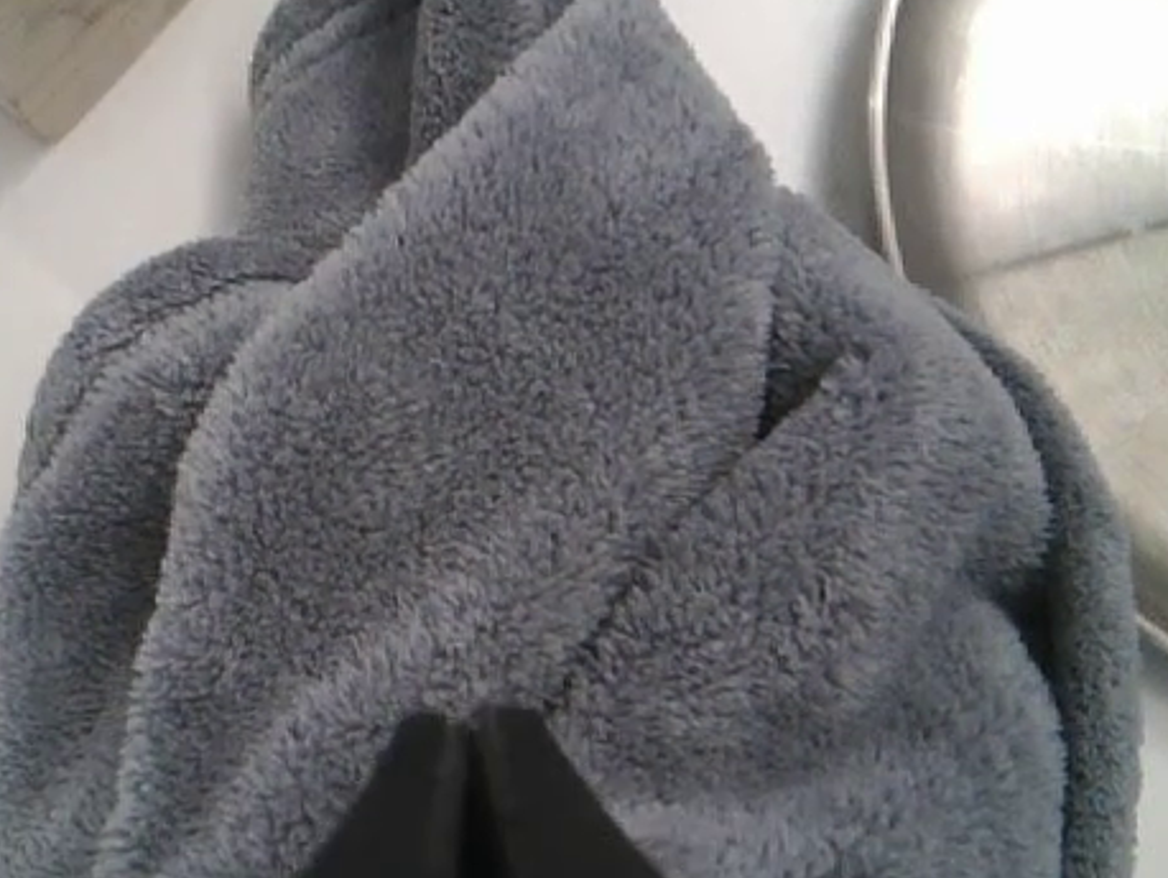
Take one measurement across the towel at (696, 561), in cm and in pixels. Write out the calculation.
Actual span ~ 19.7 cm
Opposite edges: (13, 499), (1130, 602)
Span in pixels = sqrt((1130 - 13)**2 + (602 - 499)**2) = 1122 px
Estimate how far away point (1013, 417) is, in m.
0.220
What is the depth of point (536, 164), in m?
0.208
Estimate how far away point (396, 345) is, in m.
0.200
